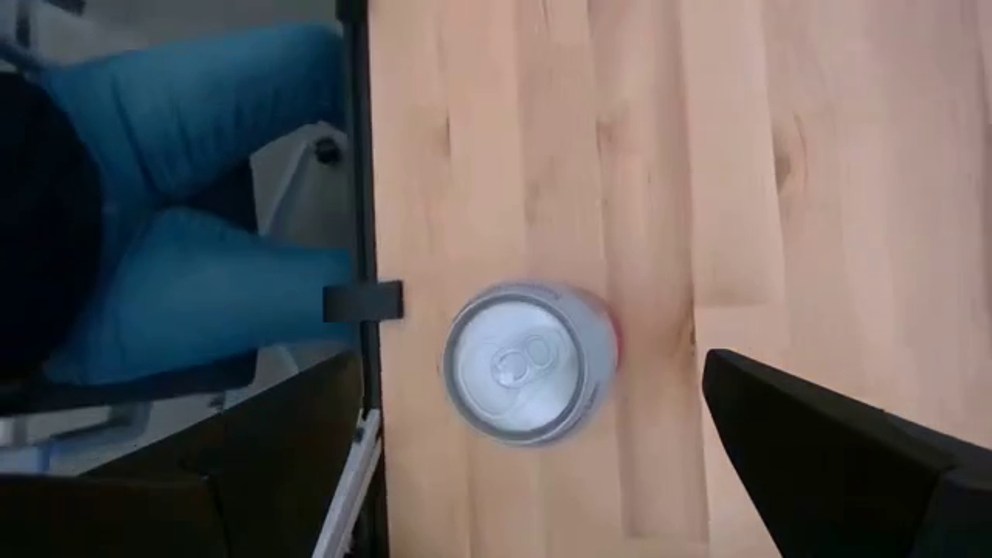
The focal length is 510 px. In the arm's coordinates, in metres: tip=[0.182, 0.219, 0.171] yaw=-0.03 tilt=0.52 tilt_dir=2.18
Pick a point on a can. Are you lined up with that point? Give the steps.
Can: at (532, 354)
Where the gripper would land: (584, 347)
Offset right in the image ≈ -0.016 m
Offset up in the image ≈ -0.002 m
Image right, in the arm's axes = (cos(yaw), sin(yaw)) = (cos(-0.03), sin(-0.03)) = (1.000, -0.030)
Image up, in the arm's axes = (-sin(yaw), cos(yaw)) = (0.030, 1.000)
Move = offset right · image right + offset up · image up = -0.016 · (1.000, -0.030) + (-0.002) · (0.030, 1.000) = (-0.016, -0.002) m
Goal = tip + move = (0.182, 0.219) + (-0.016, -0.002) = (0.166, 0.217) m
Distance to move = √((-0.016)² + (-0.002)²) = 0.016 m
Lined up (within 0.02 m)? 0.016 < 0.02, so yes
